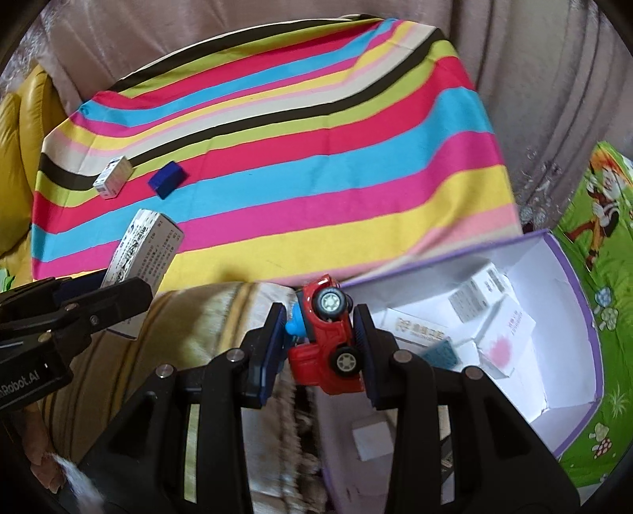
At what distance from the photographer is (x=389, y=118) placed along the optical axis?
11.21 inches

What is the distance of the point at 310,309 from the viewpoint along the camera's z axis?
0.096 meters

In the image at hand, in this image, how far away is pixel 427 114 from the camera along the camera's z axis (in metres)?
0.244

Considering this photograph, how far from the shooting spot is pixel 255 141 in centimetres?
31.5

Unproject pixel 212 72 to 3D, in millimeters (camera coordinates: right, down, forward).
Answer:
(-278, -449, 466)

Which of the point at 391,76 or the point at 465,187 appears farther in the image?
the point at 391,76

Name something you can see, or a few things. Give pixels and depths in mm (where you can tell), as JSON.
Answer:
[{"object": "green cartoon-print mat", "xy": [601, 222]}, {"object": "red toy car", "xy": [328, 335], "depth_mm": 93}, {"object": "purple-rimmed white box", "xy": [553, 316]}, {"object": "yellow cushion", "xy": [27, 158]}]

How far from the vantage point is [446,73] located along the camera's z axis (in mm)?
220

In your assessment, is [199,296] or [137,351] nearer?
[137,351]

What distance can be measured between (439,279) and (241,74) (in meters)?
0.608

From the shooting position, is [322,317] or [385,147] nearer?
[322,317]

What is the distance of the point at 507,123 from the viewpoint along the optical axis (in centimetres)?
53.4

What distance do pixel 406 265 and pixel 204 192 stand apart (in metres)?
0.238

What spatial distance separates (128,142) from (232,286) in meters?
0.536

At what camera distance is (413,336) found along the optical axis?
9.80 inches

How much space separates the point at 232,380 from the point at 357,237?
171mm

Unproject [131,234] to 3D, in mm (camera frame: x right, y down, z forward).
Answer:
(-106, -7, 107)

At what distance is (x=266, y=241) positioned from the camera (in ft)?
0.726
